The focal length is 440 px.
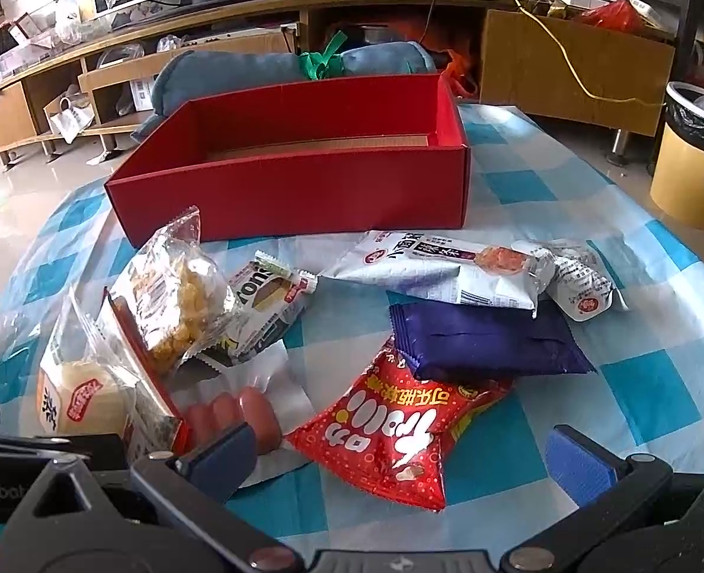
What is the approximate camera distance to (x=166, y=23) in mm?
875

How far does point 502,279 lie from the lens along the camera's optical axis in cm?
22.6

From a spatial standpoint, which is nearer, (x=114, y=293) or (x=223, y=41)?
(x=114, y=293)

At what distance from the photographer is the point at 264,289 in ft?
0.891

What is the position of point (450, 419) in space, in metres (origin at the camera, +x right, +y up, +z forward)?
(0.044, -0.060, 0.189)

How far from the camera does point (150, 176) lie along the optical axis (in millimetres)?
303

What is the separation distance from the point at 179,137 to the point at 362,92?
0.633 feet

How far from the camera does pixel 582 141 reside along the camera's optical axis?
104.6 cm

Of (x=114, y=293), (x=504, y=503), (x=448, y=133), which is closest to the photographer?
(x=504, y=503)

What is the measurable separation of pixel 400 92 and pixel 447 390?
328mm

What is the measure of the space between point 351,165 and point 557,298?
0.522ft

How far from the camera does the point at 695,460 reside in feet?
0.569

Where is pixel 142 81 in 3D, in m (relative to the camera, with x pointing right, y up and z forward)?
(-0.613, 0.594, 1.073)

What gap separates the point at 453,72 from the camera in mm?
894

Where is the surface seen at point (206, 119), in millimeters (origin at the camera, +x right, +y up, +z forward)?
(-163, 185, 446)

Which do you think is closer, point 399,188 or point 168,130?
point 399,188

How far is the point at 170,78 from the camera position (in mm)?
448

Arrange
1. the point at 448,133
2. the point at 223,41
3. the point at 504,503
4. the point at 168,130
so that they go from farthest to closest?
the point at 223,41, the point at 168,130, the point at 448,133, the point at 504,503

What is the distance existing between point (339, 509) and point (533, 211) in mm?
266

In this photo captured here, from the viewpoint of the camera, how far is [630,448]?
0.615 feet

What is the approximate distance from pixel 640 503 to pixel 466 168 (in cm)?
25.5

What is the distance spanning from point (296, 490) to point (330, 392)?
0.056m

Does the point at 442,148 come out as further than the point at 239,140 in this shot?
No
